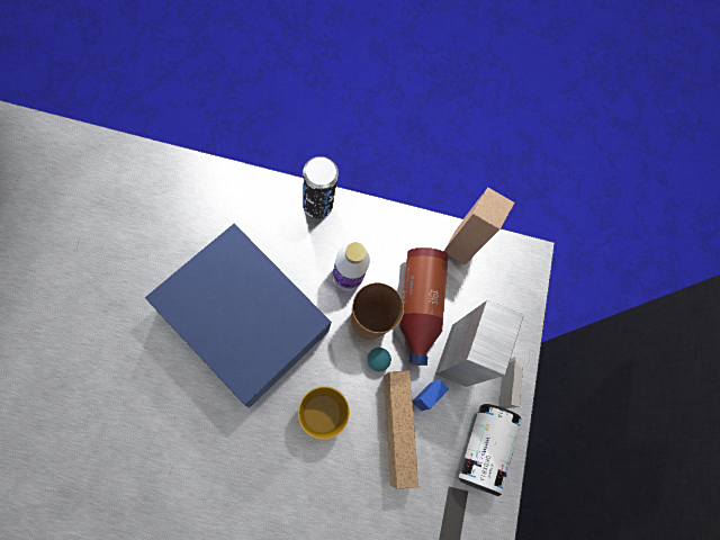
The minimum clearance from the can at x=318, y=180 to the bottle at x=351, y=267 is 82 millimetres.
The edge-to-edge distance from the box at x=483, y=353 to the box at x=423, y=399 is 16 millimetres.
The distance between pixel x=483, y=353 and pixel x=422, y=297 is 164 millimetres.
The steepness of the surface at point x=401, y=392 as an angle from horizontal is 0°.
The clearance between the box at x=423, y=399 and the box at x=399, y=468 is 11 millimetres.
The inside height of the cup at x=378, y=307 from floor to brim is 103 millimetres.
